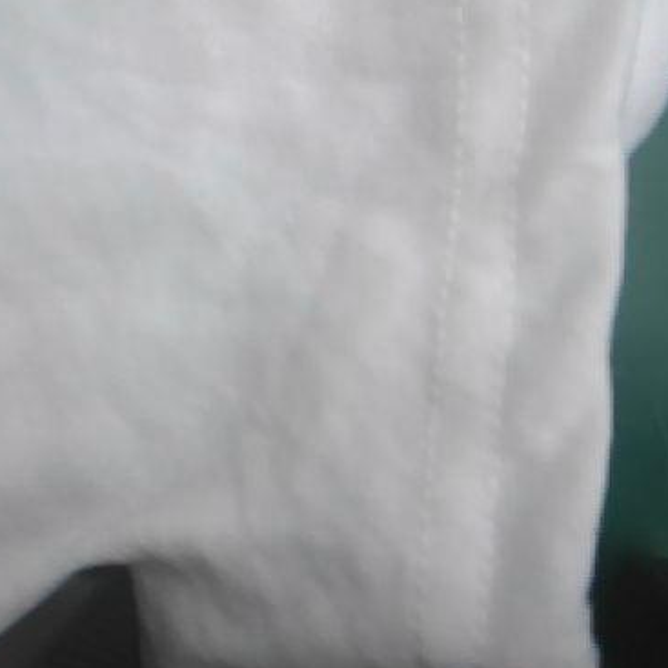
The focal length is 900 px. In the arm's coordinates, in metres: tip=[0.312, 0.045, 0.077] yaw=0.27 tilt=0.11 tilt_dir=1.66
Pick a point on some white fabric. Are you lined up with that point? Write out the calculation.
White fabric: pixel (219, 292)
Going straight down, the gripper lands at: (366, 623)
Gap right in the picture ≈ -0.020 m
Gap up in the picture ≈ 0.045 m
Picture right, in the arm's axes = (cos(yaw), sin(yaw)) = (cos(0.27), sin(0.27)) = (0.964, 0.267)
Picture up, in the arm's axes = (-sin(yaw), cos(yaw)) = (-0.267, 0.964)
Move = gap right × picture right + gap up × picture up = -0.020 × (0.964, 0.267) + 0.045 × (-0.267, 0.964) = (-0.031, 0.038) m
Goal = tip + move = (0.312, 0.045) + (-0.031, 0.038) = (0.281, 0.083) m
Length of the move = √((-0.031)² + 0.038²) = 0.049 m
Lined up (within 0.02 m)? 0.049 ≥ 0.02, so no
